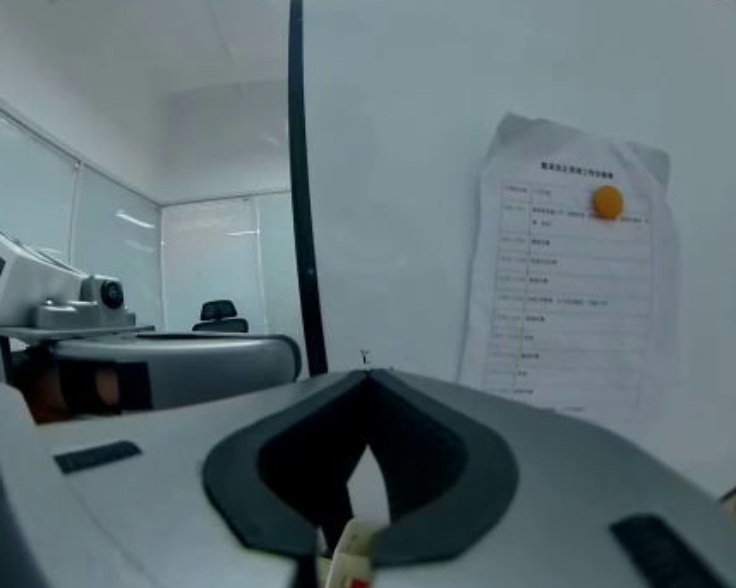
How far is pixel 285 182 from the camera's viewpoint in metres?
2.731

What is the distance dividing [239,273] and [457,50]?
9.679ft

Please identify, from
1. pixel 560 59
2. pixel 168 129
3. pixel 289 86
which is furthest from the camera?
pixel 168 129

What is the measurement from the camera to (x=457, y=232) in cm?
20.9

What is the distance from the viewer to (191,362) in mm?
90

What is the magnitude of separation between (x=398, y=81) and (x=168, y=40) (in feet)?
10.502

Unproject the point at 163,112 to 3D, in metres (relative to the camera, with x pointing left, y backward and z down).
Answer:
(2.572, -2.202, -2.147)

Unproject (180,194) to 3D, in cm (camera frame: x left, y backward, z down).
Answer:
(222.8, -251.1, -110.3)

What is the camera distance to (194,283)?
2633 mm

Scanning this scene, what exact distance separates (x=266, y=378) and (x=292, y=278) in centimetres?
281.9

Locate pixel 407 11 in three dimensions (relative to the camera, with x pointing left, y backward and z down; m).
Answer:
(-0.049, -0.194, -0.328)

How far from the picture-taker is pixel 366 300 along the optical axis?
23.4 cm

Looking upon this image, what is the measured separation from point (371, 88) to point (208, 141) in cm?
340.7

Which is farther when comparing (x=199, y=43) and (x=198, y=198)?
(x=198, y=198)

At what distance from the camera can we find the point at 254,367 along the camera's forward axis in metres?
0.100

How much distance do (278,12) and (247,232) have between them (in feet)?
7.539

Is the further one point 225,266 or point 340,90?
point 225,266

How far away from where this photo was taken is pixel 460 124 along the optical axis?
198mm

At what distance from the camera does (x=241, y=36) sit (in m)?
1.625

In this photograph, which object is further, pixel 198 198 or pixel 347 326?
pixel 198 198

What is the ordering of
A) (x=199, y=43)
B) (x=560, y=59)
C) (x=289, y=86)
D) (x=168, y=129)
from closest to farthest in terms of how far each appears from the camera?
(x=560, y=59), (x=289, y=86), (x=199, y=43), (x=168, y=129)

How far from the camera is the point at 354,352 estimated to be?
241 millimetres

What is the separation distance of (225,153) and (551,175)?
3.395m
